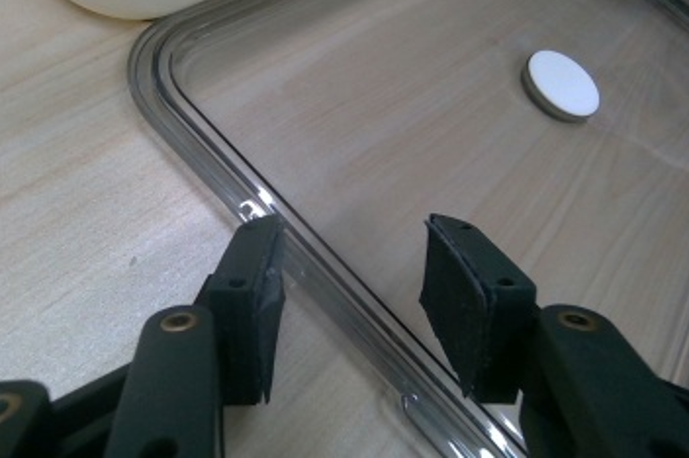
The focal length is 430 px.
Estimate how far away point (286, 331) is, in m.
0.107
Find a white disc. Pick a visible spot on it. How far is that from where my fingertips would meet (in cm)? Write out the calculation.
Where the fingertips would meet: at (351, 247), depth ≈ 11.2 cm
White disc: at (564, 83), depth ≈ 17.9 cm
Forward = object depth - fingertip depth = 17.9 - 11.2 = 6.7 cm
Right of the fingertips ≈ 9.7 cm
Down from the fingertips ≈ -6.6 cm
Straight-line distance = √(forward² + right² + down²) = √(6.7² + 9.7² + (-6.6)²) = 13.5 cm
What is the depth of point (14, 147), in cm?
10.6
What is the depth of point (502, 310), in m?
0.067
